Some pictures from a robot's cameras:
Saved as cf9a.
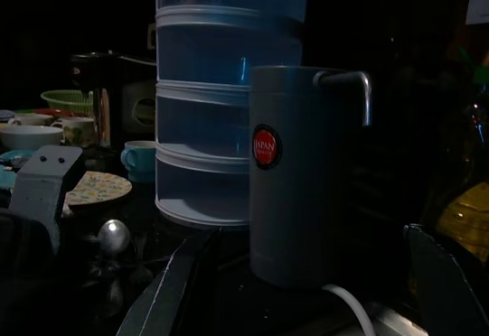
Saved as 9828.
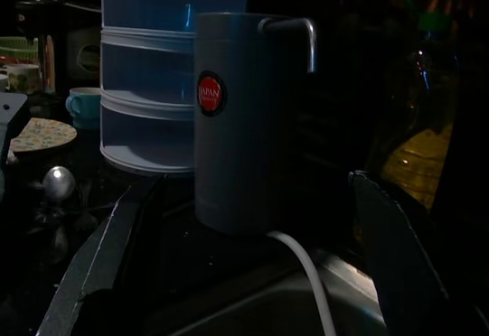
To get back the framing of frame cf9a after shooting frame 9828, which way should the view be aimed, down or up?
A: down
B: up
B
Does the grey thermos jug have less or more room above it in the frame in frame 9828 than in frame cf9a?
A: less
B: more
A
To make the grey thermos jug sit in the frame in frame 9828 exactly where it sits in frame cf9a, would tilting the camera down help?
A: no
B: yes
A
